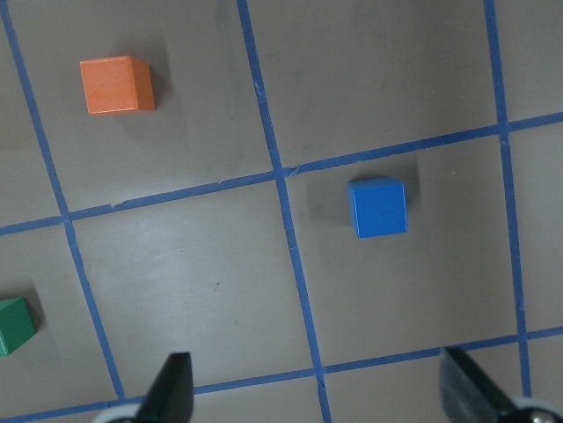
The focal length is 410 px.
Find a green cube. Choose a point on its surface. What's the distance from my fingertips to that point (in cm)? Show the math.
Where the fingertips would meet: at (313, 359), depth ≈ 16.0 cm
Green cube: at (16, 325), depth ≈ 46.1 cm
Ahead = object depth - fingertip depth = 46.1 - 16.0 = 30.1 cm
Right of the fingertips ≈ -31.4 cm
Down from the fingertips ≈ 7.2 cm
Straight-line distance = √(ahead² + right² + down²) = √(30.1² + (-31.4)² + 7.2²) = 44.1 cm
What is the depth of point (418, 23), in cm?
40.3
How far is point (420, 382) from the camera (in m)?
0.481
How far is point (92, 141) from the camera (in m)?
0.441
